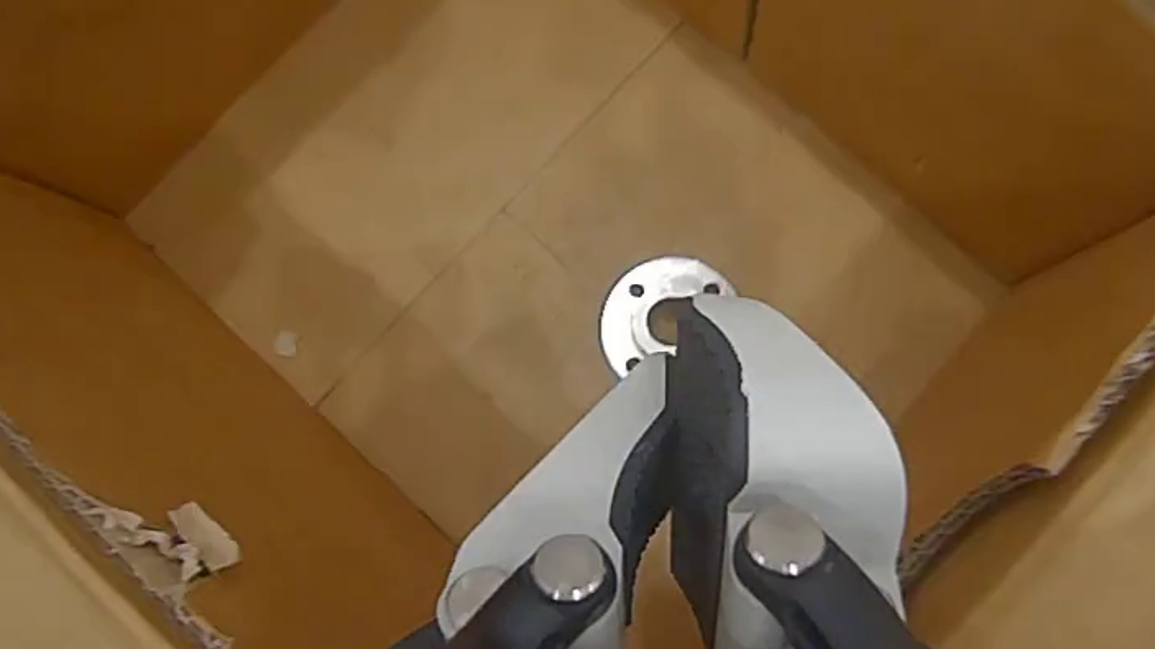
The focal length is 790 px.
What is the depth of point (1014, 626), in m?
0.147
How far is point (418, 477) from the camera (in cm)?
31.1
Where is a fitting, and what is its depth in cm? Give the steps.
Location: (651, 306)
Opposite edges: (605, 354), (700, 261)
Apparent span = √((700 - 605)² + (354 - 261)²) = 133 px
Real span ≈ 5.2 cm
Distance = focal length · real span / apparent span = 790 · 5.2 / 133 = 30.9 cm
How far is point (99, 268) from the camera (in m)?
0.261
